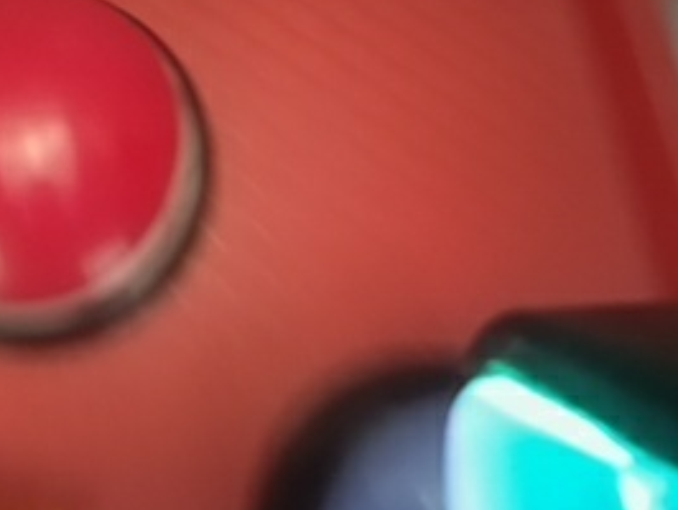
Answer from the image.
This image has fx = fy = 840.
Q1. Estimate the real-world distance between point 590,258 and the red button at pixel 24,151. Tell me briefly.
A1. It comes to 14.6 cm.

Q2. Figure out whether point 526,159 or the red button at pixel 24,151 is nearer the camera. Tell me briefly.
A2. The red button at pixel 24,151 is the nearer one.

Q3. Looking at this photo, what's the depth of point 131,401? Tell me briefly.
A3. That's 19.9 cm.

